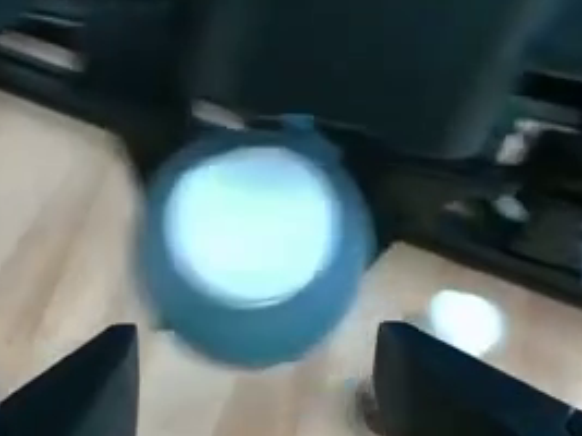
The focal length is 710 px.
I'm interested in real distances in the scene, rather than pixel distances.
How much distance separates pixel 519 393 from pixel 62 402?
0.168 feet

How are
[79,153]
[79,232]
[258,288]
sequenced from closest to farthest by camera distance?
[258,288] → [79,232] → [79,153]

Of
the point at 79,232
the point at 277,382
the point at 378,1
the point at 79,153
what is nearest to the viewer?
the point at 378,1

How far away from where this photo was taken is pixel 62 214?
15.16 inches

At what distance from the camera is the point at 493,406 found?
79 mm

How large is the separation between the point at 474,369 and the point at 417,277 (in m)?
0.331

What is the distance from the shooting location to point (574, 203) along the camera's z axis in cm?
39.1

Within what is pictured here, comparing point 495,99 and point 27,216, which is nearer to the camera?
point 495,99

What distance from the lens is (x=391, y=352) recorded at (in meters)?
0.100

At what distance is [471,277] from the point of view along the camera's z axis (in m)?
0.426

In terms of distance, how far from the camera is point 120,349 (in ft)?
0.302

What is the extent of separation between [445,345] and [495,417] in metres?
0.023

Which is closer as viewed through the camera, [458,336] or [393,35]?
[393,35]

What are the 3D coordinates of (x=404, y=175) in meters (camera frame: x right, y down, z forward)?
(0.025, -0.010, 0.166)

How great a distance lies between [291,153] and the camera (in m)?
0.130

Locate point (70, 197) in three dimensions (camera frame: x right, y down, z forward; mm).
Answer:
(-126, -12, 394)

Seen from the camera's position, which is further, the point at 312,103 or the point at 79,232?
the point at 79,232

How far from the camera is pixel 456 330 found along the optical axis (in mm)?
279

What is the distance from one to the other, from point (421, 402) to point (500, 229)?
0.347 meters

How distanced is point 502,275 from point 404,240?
0.059 metres

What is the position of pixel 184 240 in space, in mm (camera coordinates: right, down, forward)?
(-19, 4, 123)

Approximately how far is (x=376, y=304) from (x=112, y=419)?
1.058 feet

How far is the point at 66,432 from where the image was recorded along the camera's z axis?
0.068 m
